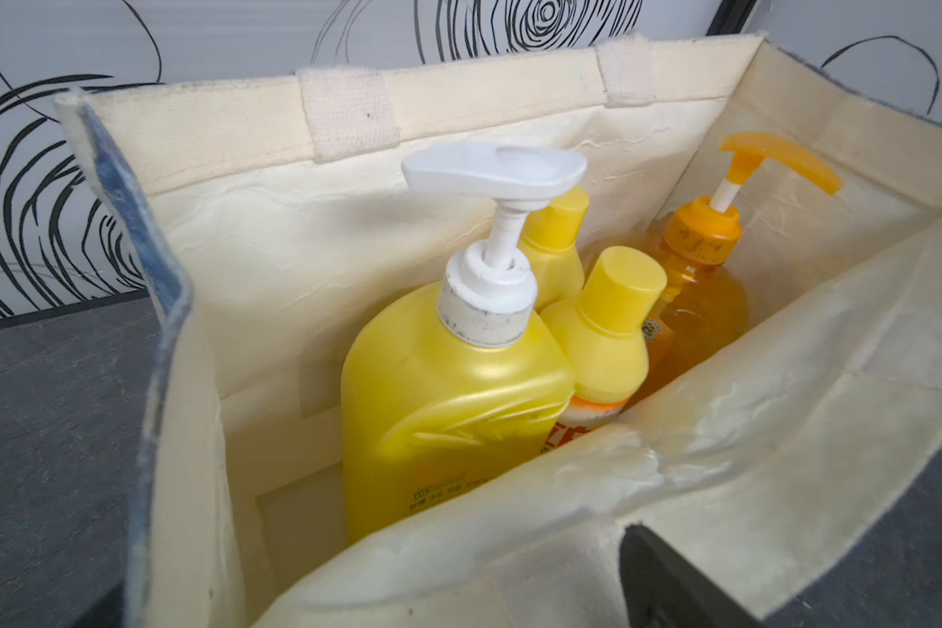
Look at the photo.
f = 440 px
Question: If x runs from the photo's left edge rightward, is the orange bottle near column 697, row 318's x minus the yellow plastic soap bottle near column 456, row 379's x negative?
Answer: no

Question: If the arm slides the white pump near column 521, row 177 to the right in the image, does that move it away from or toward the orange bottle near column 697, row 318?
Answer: toward

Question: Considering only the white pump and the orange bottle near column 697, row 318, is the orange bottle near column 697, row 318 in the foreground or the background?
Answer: the background

